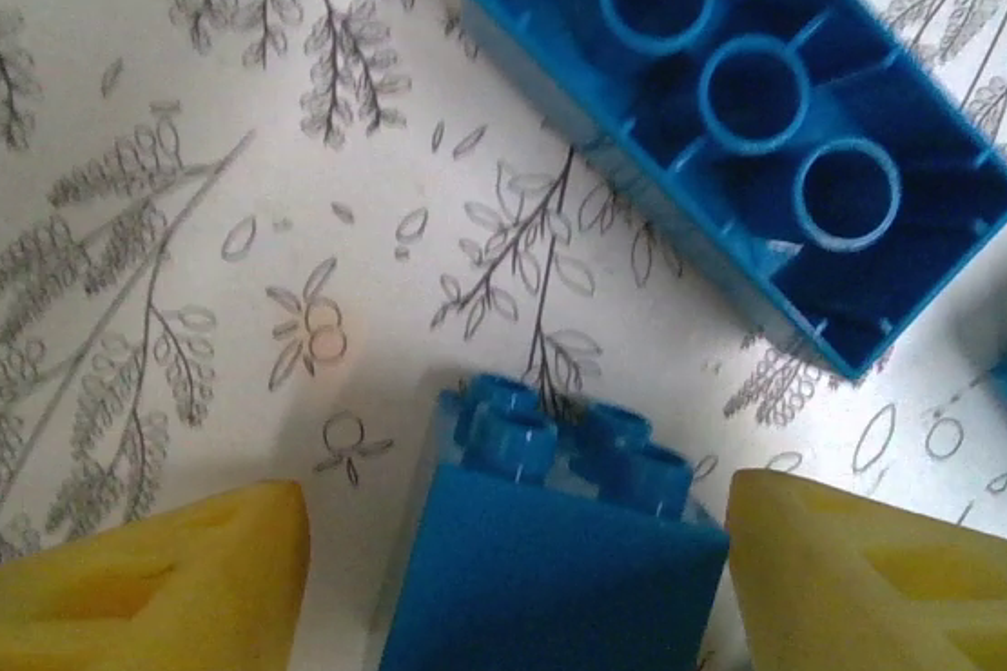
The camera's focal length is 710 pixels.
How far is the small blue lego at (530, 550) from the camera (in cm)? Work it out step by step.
Actual size ~ 3.1 cm
Edges: (416, 527), (715, 588)
Size in pixels = sqrt((715 - 416)**2 + (588 - 527)**2) = 305 px
Distance from the camera = focal length * actual size / size in pixels = 710 * 3.1 / 305 = 7.2 cm
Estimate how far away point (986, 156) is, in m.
0.083
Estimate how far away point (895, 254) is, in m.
0.091
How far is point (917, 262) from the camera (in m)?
0.087
